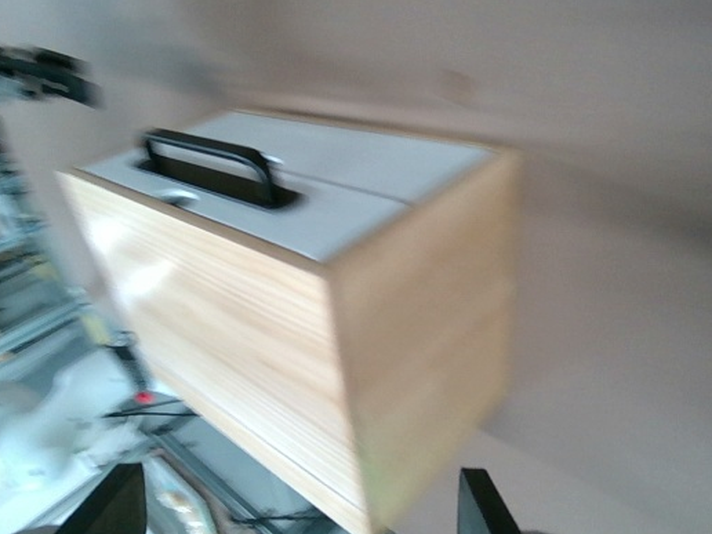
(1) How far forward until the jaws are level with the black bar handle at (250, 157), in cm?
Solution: 19.8 cm.
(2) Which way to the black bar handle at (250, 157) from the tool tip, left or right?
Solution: Left.
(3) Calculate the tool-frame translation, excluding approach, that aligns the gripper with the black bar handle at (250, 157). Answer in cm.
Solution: Left by 4.6 cm / up by 11.9 cm.
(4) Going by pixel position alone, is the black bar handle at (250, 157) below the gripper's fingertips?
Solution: No.
